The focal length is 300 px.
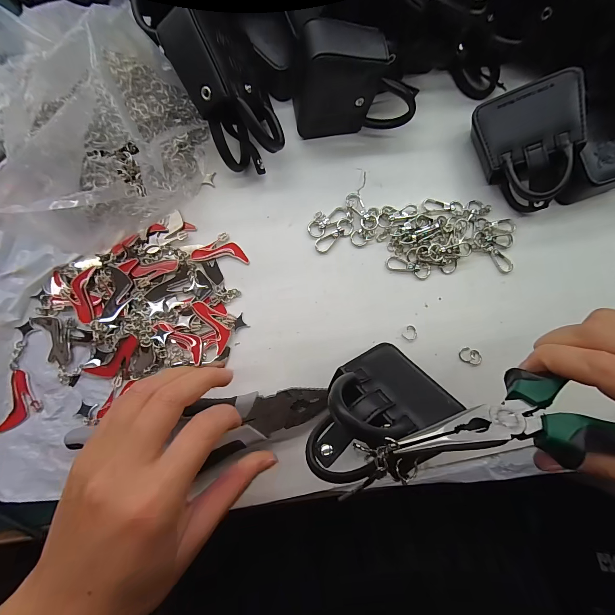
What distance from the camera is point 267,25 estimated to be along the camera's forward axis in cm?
26.2

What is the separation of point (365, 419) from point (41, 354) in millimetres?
258

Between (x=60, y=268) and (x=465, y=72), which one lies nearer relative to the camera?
(x=60, y=268)

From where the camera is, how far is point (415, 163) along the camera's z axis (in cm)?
28.5

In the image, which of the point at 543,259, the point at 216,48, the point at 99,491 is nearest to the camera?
the point at 99,491

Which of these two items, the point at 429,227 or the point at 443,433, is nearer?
the point at 443,433

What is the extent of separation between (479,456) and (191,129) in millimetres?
372

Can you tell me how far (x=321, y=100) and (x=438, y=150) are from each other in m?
0.12

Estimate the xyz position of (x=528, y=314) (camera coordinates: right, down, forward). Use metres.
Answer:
(0.198, 0.006, 0.265)

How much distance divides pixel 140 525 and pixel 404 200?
0.29 meters

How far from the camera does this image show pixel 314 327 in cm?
25.6

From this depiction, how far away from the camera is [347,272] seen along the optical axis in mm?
266

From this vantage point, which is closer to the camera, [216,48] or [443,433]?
[443,433]

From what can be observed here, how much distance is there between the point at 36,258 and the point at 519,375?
14.20 inches

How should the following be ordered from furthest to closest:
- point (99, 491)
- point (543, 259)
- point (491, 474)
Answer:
point (543, 259) → point (491, 474) → point (99, 491)

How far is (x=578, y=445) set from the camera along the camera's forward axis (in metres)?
0.13

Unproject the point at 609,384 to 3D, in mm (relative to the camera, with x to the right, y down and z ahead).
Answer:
(137, 35, 134)

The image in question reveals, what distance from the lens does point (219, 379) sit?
190mm

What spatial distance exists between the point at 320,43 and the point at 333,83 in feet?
0.08

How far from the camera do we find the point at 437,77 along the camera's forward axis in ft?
0.99

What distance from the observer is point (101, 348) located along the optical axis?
0.24 meters

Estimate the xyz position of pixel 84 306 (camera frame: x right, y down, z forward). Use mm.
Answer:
(-179, 0, 241)

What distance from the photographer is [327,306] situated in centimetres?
25.9
